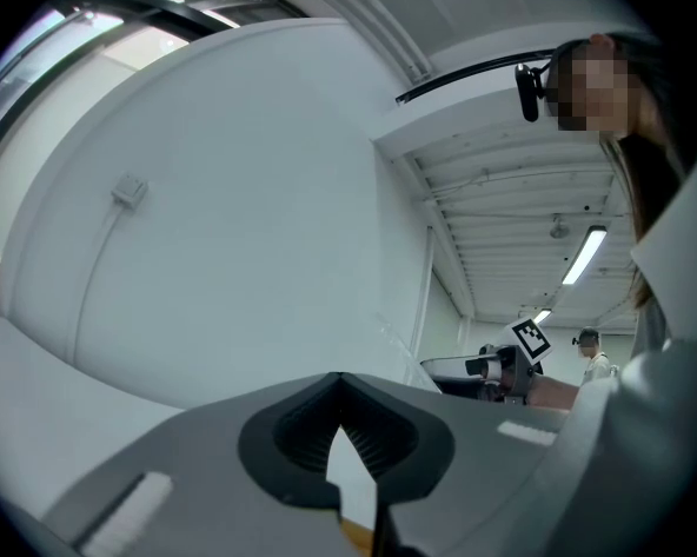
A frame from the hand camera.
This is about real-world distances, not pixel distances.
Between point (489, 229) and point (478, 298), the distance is 242 centimeters.
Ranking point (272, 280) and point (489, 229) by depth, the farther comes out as point (489, 229).
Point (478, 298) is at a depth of 362 centimeters.
